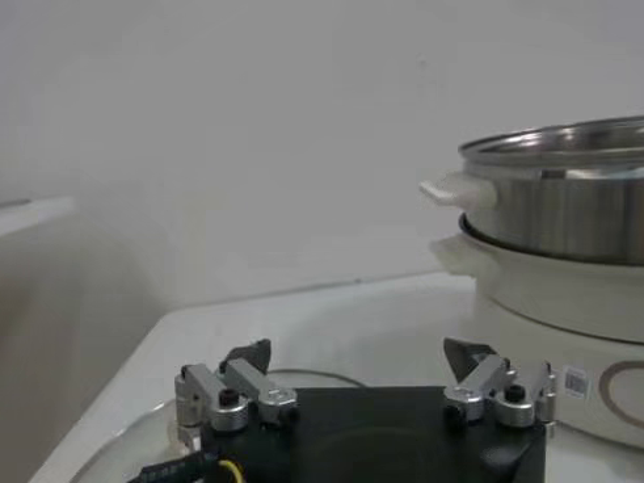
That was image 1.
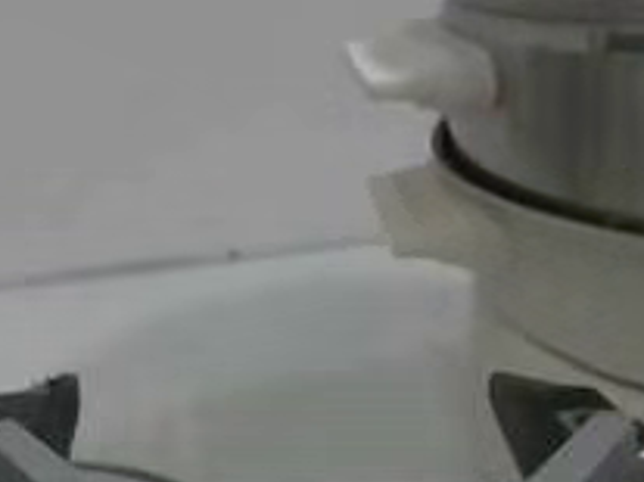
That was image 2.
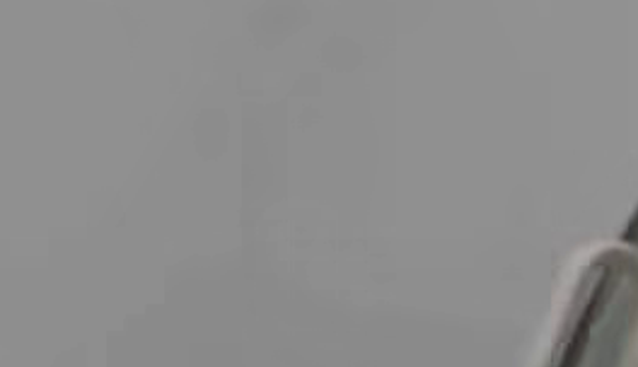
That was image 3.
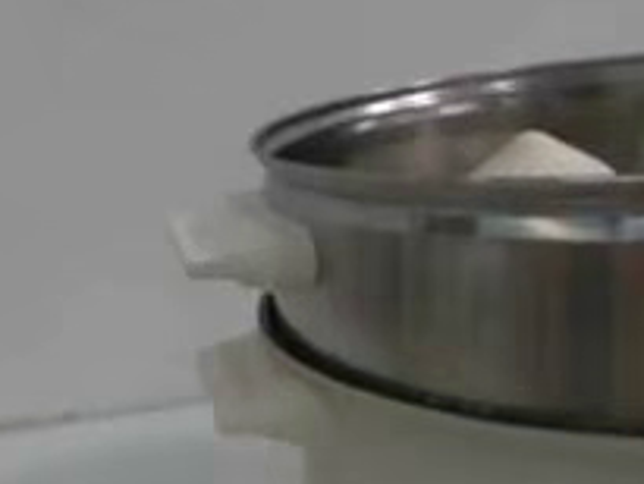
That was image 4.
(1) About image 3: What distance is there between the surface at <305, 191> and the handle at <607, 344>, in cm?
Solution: 25.7 cm
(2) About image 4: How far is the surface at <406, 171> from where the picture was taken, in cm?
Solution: 50.6 cm
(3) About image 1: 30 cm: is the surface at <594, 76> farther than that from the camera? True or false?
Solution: True
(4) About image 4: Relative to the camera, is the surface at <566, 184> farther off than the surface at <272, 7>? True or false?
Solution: False
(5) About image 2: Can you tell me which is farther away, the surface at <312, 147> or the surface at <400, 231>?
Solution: The surface at <312, 147>
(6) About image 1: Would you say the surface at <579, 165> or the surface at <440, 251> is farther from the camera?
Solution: The surface at <440, 251>
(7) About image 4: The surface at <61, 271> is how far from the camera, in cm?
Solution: 68.2 cm
